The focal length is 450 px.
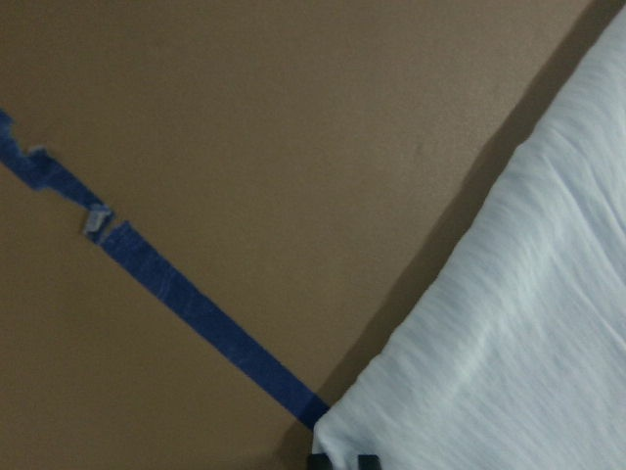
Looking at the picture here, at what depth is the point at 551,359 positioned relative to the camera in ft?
0.60

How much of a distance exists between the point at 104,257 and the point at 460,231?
0.12 metres

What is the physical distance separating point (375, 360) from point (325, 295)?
31 millimetres

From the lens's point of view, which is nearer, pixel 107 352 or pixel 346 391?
pixel 107 352

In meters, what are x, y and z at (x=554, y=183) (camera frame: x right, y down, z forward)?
(0.093, -0.021, 0.177)

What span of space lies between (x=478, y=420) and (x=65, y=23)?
189mm

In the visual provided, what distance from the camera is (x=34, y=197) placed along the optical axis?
12.4 cm

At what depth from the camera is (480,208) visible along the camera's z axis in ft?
0.57

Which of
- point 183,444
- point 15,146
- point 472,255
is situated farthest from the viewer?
point 472,255

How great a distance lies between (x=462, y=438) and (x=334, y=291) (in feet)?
0.25

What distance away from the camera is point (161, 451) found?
0.14 meters

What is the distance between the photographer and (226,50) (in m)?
0.14

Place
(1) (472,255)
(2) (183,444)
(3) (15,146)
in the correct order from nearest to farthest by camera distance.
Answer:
1. (3) (15,146)
2. (2) (183,444)
3. (1) (472,255)

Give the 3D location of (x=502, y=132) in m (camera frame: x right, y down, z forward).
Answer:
(0.072, -0.040, 0.174)

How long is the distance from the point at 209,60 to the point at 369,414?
0.13 meters

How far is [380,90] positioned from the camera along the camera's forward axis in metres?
0.16

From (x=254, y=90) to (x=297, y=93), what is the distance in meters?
0.01

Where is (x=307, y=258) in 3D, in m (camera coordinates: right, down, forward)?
(-0.002, 0.007, 0.152)

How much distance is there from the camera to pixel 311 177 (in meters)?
0.15

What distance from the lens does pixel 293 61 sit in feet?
0.48

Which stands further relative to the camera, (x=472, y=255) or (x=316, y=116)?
(x=472, y=255)

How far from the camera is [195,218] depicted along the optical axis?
139mm

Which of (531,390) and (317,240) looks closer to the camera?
(317,240)
